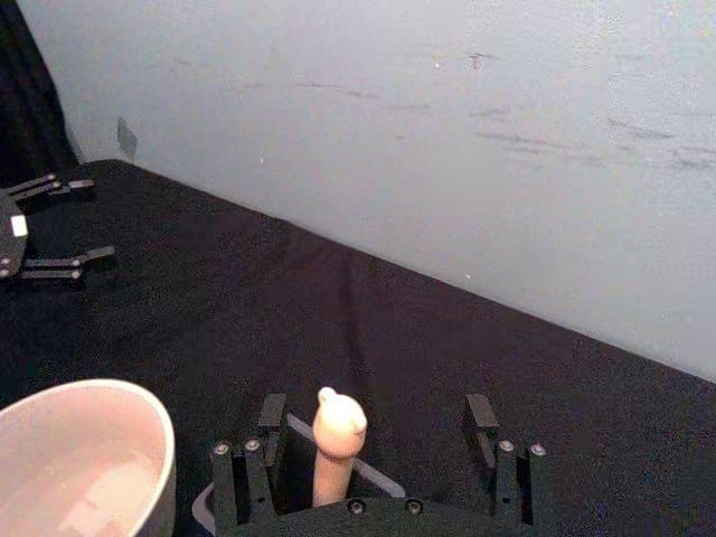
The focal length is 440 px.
The pale handle at pixel (337, 442) has a depth from the camera of 14.5 centimetres.
The camera is separated from point (299, 152) by 51.0 centimetres.
Of point (35, 129) and point (549, 113), the one with the larger depth is point (35, 129).
The pale handle at pixel (337, 442) and point (549, 113) sit about 29.4 centimetres from each other.
Between point (366, 184) and point (412, 405), the one more in the foreground is point (412, 405).
